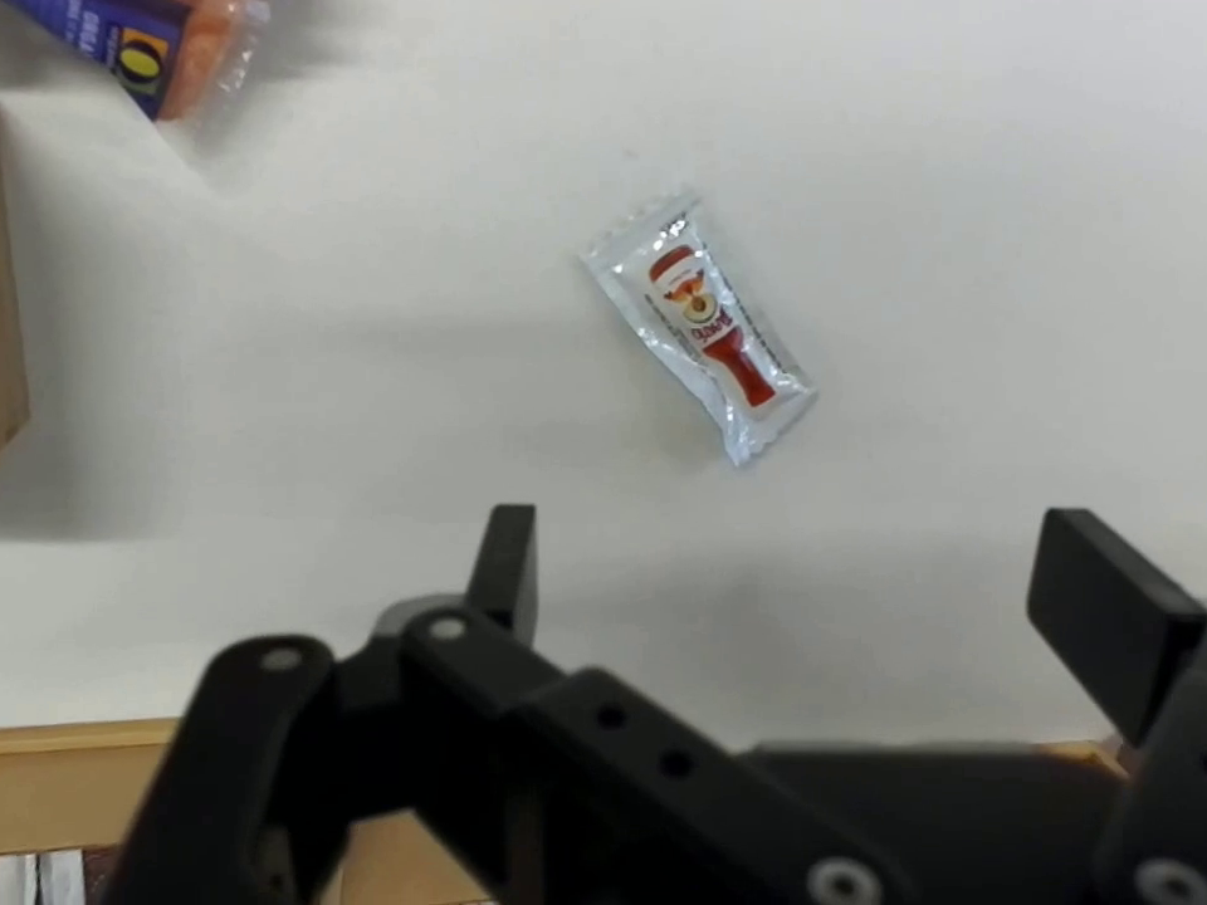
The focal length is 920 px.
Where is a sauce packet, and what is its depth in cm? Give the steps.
Pixel: (703, 328)
Edges: (660, 359), (745, 301)
Size in the image = √((745 − 660)² + (359 − 301)²) = 103 px
Real size ≈ 3.3 cm
Depth = focal length × real size / size in the image = 920 × 3.3 / 103 = 29.5 cm
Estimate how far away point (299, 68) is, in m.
0.24
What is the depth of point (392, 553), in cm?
31.2
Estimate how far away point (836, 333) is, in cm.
30.8
